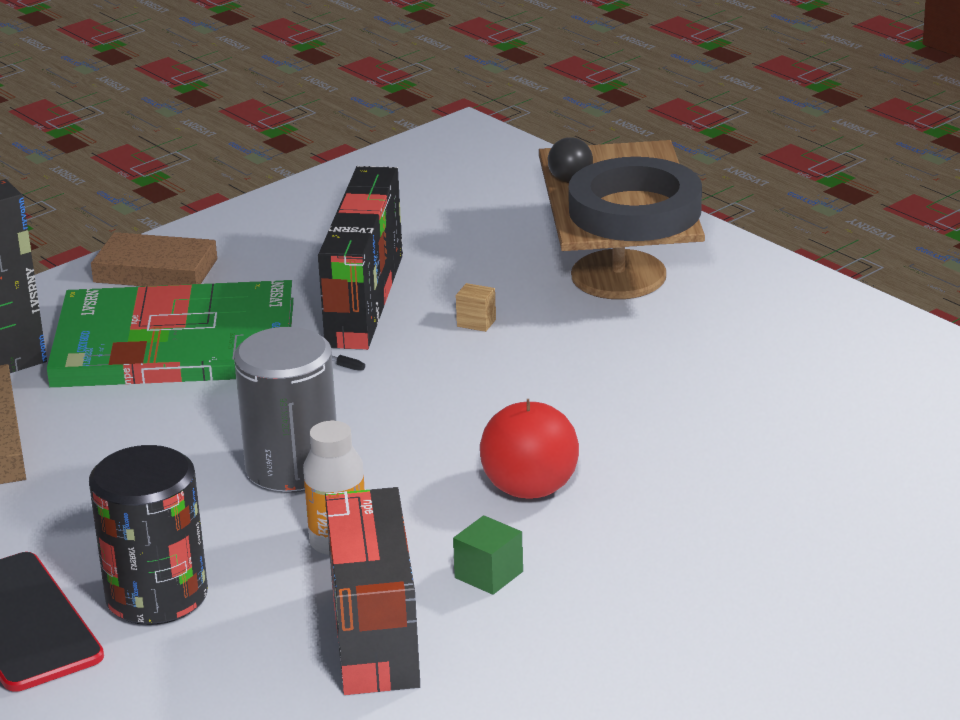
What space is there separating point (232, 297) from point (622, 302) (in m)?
0.341

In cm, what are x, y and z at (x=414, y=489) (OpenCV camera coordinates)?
(-5.1, 10.0, 182.3)

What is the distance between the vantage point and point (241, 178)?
14.608 feet

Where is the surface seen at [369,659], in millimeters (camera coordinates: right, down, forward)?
(-74, 202, 1593)

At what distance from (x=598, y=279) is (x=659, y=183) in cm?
10.5

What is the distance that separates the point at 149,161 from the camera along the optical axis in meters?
4.531

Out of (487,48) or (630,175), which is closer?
(630,175)

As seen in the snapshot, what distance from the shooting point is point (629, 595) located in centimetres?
169.5

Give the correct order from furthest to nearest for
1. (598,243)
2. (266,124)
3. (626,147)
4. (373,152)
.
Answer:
(266,124), (373,152), (626,147), (598,243)

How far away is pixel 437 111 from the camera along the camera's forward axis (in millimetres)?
4686

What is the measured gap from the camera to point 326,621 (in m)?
1.680

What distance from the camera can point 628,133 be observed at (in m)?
4.568

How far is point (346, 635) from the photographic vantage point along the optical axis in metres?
1.581

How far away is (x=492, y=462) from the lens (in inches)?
69.99

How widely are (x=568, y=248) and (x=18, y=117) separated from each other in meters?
2.948

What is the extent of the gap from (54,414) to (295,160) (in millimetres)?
2611

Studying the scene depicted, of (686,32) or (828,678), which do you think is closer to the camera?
(828,678)
